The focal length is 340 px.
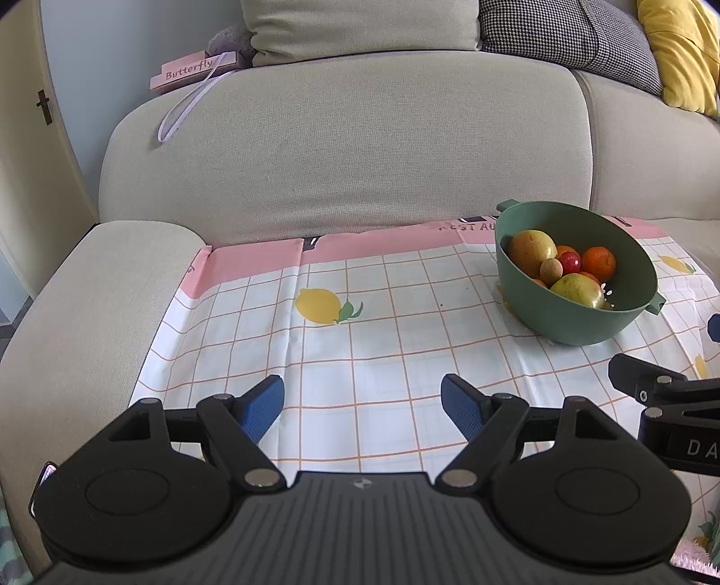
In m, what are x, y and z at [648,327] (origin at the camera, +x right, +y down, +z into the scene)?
(0.350, 0.033, 0.298)

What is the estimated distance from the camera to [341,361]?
316 millimetres

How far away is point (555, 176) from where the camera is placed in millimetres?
500

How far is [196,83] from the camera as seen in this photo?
0.461 meters

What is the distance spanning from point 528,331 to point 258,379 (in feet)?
0.907

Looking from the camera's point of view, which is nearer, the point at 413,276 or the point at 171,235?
the point at 413,276

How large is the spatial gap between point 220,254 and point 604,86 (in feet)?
2.675

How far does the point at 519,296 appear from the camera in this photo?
29.2 cm

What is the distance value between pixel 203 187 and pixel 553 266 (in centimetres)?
52.5

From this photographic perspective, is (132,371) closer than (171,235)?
Yes

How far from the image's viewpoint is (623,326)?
0.250 metres

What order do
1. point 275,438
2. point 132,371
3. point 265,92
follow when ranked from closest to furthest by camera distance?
point 275,438 → point 132,371 → point 265,92

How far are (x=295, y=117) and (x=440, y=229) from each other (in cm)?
28.2

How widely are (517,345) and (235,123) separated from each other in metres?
0.509

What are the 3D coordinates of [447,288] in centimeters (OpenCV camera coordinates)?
(9.8, -1.3, 37.6)

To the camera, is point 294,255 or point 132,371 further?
point 294,255

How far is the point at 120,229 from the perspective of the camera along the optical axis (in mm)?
475

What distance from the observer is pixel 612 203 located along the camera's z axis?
52.0cm

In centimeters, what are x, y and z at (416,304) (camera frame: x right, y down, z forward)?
(5.9, 0.5, 36.2)

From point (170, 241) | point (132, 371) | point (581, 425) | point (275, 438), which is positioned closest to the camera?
point (581, 425)

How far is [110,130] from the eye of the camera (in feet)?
1.930

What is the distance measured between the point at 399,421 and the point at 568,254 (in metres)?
0.260

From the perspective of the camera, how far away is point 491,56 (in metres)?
0.451
